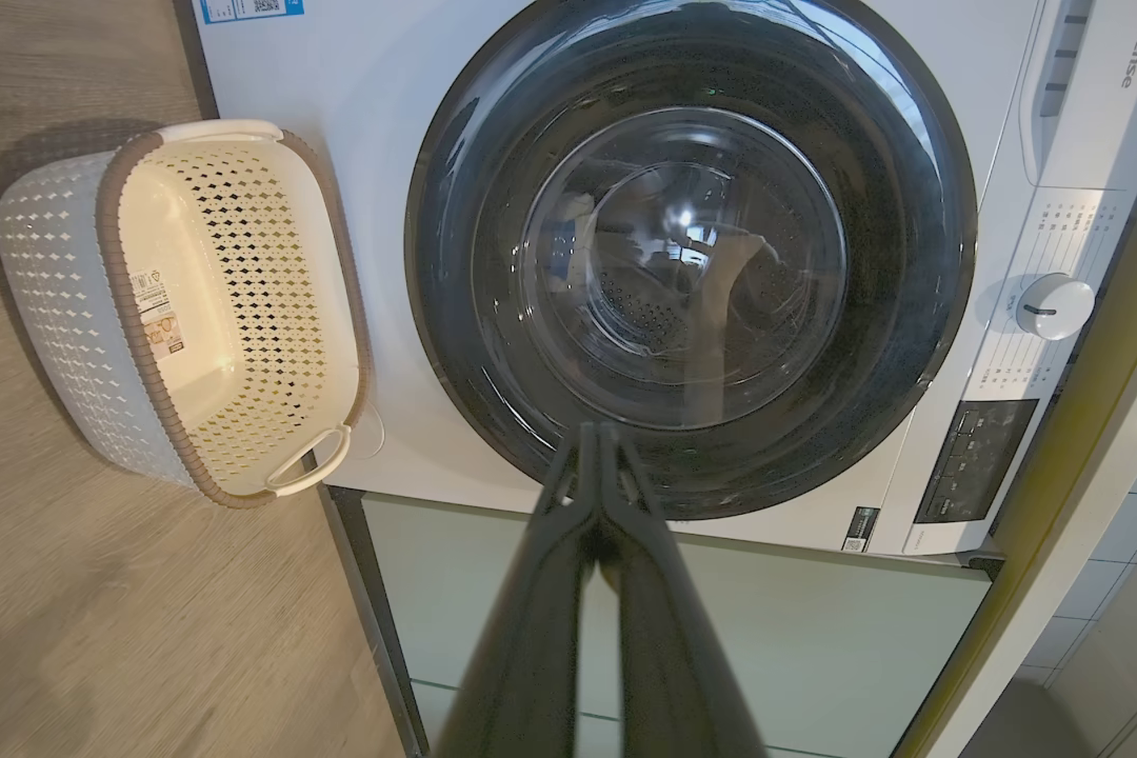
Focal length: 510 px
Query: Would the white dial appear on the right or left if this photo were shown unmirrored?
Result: right
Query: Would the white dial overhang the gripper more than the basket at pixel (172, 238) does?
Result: no
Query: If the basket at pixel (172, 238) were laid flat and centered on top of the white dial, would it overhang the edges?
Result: yes
